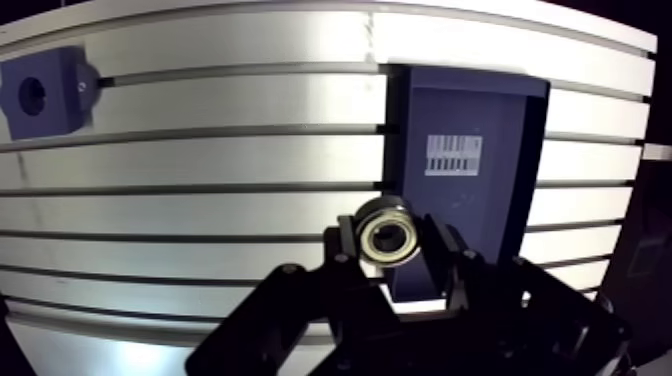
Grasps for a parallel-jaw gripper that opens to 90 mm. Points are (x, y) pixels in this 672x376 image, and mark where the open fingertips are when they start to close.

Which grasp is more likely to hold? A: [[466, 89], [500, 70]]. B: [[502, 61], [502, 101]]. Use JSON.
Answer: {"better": "B", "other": "too_narrow"}

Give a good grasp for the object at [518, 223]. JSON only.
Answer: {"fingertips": [[483, 101], [484, 58]]}

